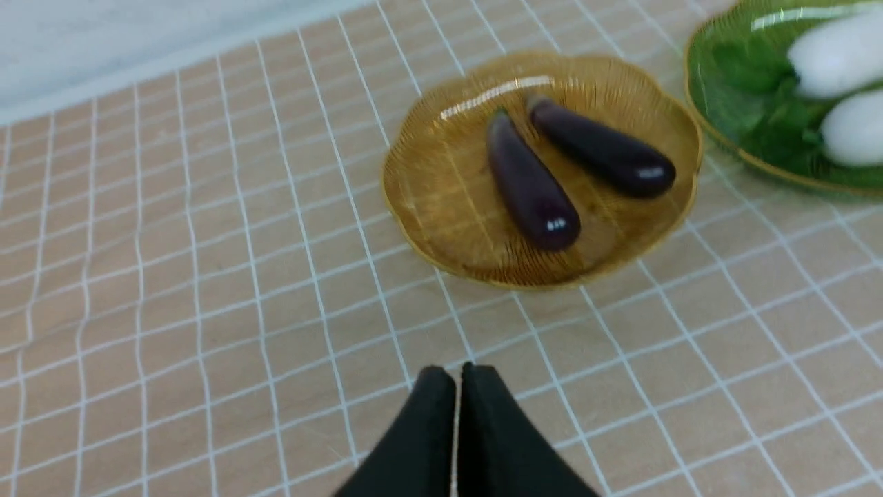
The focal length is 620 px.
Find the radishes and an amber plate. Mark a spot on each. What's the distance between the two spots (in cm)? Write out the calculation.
Radishes: at (838, 51), depth ~ 47.7 cm
Amber plate: at (441, 201), depth ~ 52.6 cm
Difference across the image ~ 32.2 cm
Depth difference = 52.6 - 47.7 = 4.9 cm
Distance = sqrt(difference across the image**2 + depth difference**2) = sqrt(32.2**2 + 4.9**2) = 32.6 cm
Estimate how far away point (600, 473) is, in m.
0.38
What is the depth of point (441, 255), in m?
0.48
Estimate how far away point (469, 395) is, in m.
0.10
